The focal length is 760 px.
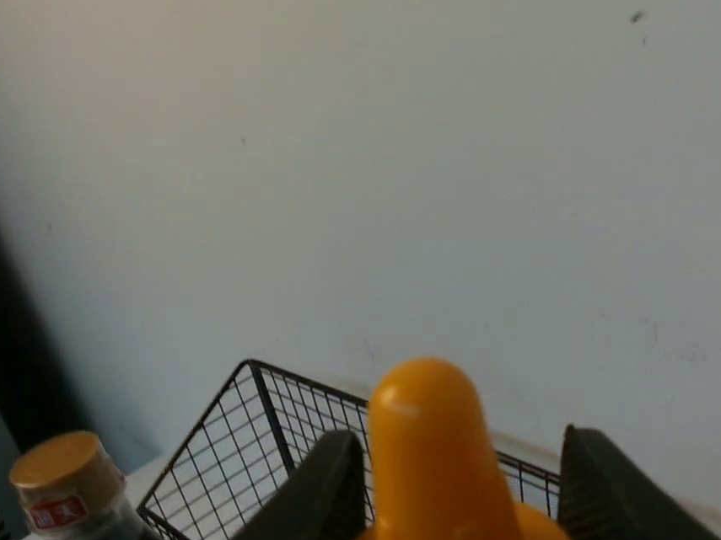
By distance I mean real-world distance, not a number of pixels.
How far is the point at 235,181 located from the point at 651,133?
0.289m

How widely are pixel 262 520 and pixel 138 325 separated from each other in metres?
0.691

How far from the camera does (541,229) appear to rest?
0.314m

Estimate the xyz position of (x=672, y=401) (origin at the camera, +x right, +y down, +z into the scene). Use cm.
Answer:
(12.7, 5.4, 30.0)

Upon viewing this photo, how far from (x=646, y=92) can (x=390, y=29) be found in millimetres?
122

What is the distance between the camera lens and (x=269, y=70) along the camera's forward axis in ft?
1.340

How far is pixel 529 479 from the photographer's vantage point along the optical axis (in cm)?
37.9

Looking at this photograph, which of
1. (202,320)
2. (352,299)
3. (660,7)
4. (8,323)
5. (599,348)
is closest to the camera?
(660,7)

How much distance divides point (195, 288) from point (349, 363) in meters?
0.182

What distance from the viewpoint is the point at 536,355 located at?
34.9cm

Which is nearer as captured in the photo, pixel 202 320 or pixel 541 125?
pixel 541 125

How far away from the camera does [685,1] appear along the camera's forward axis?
23.4 cm

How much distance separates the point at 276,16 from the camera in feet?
1.265

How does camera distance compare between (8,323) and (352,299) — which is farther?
(8,323)

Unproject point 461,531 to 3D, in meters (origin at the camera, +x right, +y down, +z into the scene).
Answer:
(0.011, 0.030, 0.086)

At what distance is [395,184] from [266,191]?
12.1 cm

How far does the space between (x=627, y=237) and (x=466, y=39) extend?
3.98 inches

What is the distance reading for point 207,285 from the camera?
0.595 meters

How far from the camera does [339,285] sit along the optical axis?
1.482 ft

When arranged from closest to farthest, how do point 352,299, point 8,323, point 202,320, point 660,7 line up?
point 660,7 < point 352,299 < point 202,320 < point 8,323

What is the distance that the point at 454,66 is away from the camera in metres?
0.315

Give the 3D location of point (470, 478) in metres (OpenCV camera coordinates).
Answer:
(0.013, 0.024, 0.087)

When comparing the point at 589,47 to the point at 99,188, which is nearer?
the point at 589,47
